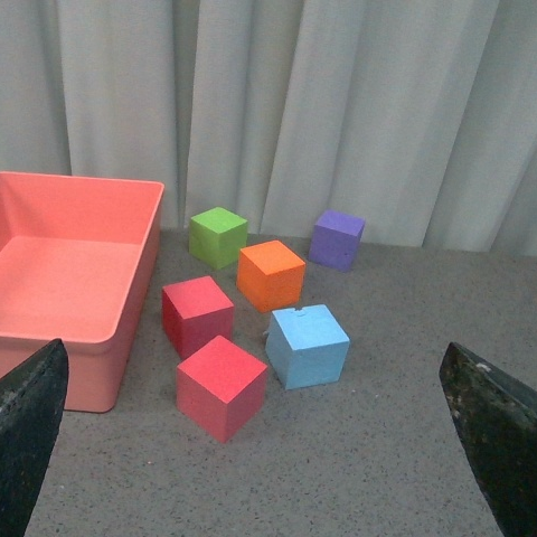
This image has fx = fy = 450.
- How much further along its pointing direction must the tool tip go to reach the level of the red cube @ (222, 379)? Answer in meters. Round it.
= 0.21
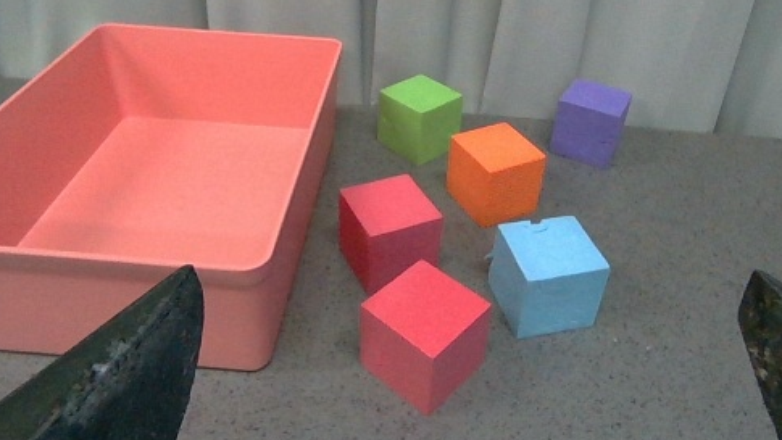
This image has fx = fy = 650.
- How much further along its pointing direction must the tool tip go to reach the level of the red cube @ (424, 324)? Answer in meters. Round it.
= 0.21
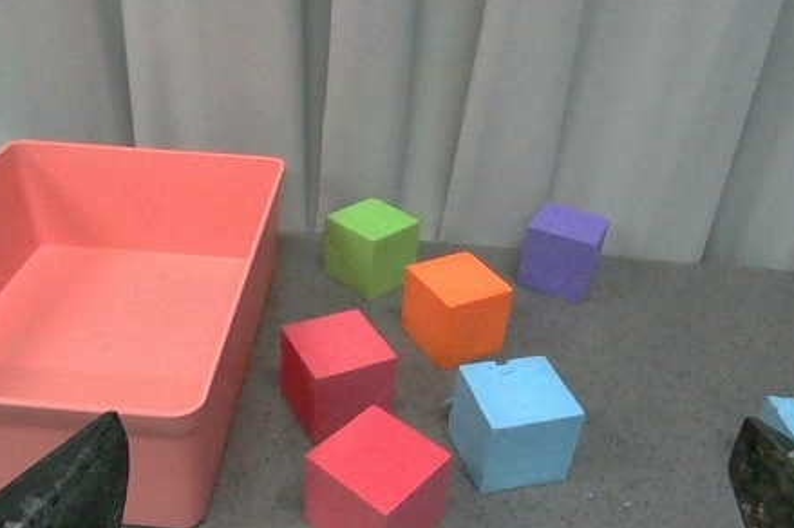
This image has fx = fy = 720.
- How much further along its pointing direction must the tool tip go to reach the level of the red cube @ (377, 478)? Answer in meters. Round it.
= 0.21
